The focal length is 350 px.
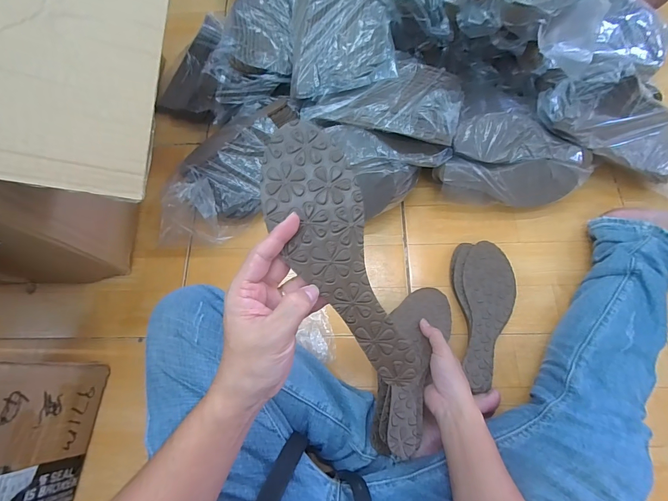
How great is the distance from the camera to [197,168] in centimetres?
62.5

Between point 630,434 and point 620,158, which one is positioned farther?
point 620,158

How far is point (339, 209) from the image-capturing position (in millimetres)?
282

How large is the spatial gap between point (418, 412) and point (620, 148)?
22.49 inches

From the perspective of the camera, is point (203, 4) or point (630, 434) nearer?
point (630, 434)

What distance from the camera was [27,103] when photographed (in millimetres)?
353

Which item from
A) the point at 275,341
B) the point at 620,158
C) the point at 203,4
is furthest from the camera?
the point at 203,4

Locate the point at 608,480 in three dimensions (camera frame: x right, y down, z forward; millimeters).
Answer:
(294, 247, 372)

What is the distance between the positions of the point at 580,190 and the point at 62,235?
0.87m

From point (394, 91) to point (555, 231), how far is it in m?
0.38

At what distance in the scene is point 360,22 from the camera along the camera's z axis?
1.864 feet

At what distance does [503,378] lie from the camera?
21.77 inches

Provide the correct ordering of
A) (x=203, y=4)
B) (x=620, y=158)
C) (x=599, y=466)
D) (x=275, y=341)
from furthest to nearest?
(x=203, y=4), (x=620, y=158), (x=599, y=466), (x=275, y=341)

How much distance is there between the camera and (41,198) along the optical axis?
0.43 metres

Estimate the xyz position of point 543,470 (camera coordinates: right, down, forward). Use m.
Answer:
(0.233, 0.245, 0.387)

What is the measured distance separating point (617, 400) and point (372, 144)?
483 mm

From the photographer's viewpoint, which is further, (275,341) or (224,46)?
(224,46)

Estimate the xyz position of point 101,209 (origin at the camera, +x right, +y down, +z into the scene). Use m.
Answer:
(-0.360, -0.064, 0.536)

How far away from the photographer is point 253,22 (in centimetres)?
63.5

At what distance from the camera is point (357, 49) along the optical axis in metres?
0.56

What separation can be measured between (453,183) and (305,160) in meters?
0.39

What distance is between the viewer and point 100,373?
0.56 m

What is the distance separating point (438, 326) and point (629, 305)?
27.9cm
